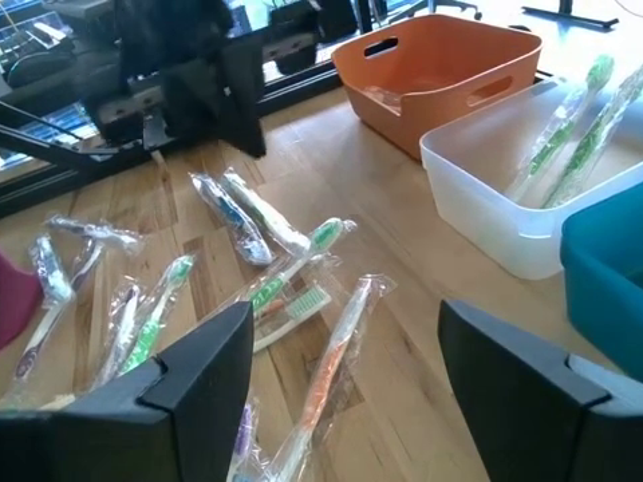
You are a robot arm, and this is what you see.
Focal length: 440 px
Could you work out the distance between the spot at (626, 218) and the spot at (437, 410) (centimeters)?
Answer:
14.8
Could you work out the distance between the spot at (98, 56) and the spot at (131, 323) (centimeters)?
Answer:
19.0
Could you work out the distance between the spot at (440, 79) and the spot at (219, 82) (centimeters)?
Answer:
32.7
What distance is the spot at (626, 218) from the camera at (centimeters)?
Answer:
24.1
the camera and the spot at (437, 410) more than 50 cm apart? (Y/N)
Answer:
N
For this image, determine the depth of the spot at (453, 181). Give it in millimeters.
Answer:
297
